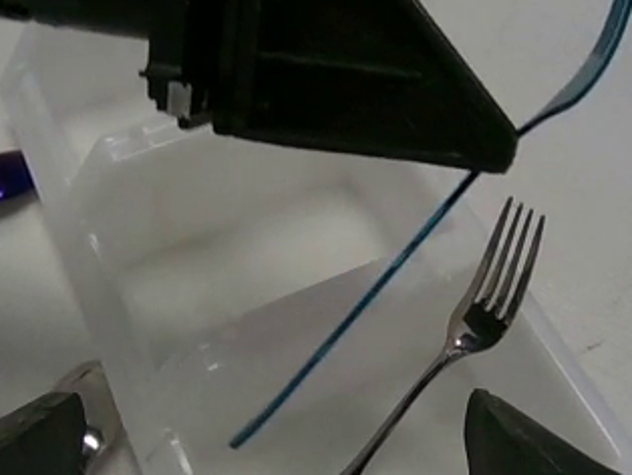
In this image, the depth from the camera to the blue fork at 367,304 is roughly 33.3 cm.
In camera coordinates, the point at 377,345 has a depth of 35.7 cm.
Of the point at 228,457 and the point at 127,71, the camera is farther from the point at 127,71.
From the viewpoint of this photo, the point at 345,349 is 34.5 cm away.
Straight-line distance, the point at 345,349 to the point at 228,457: 8.0 cm.
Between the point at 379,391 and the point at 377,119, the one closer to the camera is the point at 377,119.
